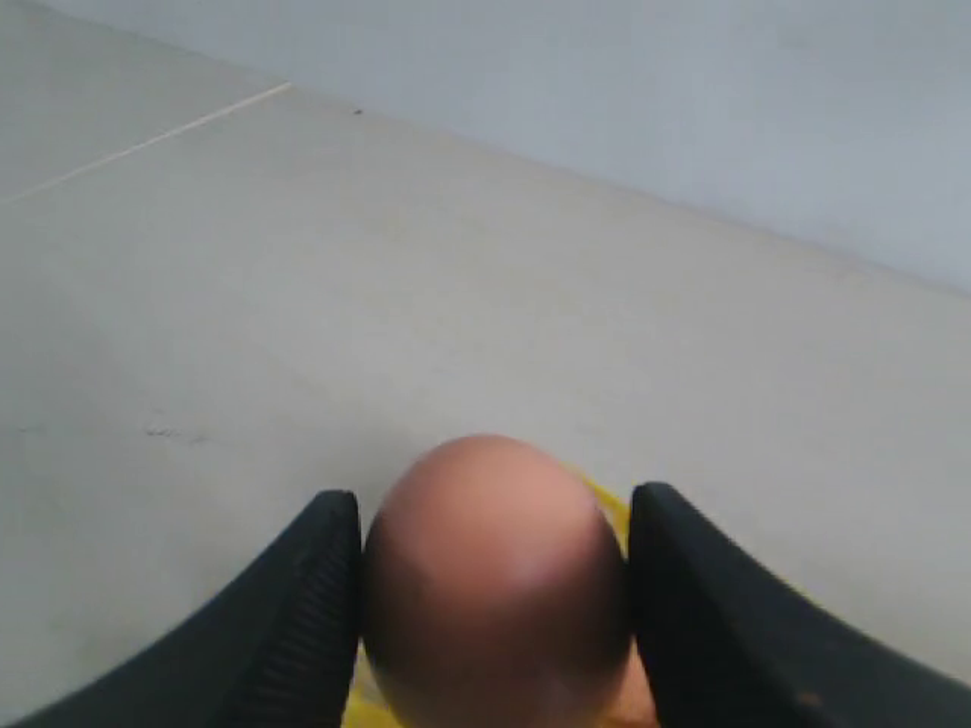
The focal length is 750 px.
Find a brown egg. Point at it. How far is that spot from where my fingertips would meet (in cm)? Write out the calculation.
Where the fingertips would meet: at (493, 545), depth ≈ 12.0 cm
Brown egg: at (496, 622), depth ≈ 10.0 cm
Ahead = object depth - fingertip depth = 10.0 - 12.0 = -2.0 cm
Right of the fingertips ≈ 0.0 cm
Down from the fingertips ≈ 0.5 cm
Straight-line distance = √(ahead² + right² + down²) = √((-2.0)² + 0.0² + 0.5²) = 2.1 cm
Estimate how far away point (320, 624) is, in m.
0.10
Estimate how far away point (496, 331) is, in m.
0.43
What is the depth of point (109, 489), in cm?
36.6
